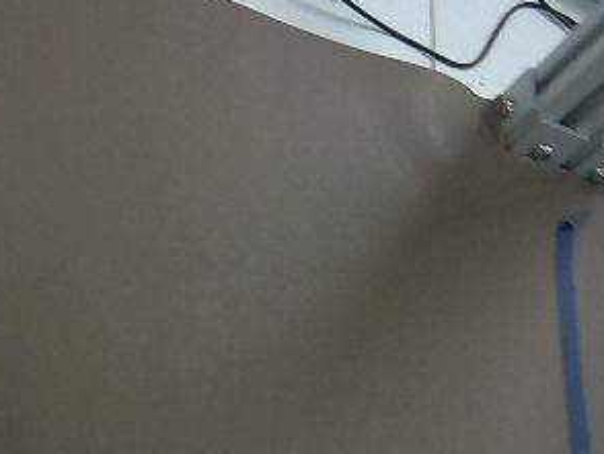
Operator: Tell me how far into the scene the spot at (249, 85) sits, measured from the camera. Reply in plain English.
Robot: The spot at (249, 85) appears at a camera distance of 34.8 cm.
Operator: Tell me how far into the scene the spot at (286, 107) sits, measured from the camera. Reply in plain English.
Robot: The spot at (286, 107) appears at a camera distance of 35.5 cm.
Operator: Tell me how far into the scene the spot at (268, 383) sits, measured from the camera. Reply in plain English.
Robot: The spot at (268, 383) appears at a camera distance of 31.9 cm.
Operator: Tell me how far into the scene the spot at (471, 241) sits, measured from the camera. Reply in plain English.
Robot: The spot at (471, 241) appears at a camera distance of 39.6 cm.
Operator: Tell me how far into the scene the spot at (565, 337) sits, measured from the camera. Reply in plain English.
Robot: The spot at (565, 337) appears at a camera distance of 41.6 cm.
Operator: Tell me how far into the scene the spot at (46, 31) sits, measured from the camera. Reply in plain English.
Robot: The spot at (46, 31) appears at a camera distance of 30.4 cm.
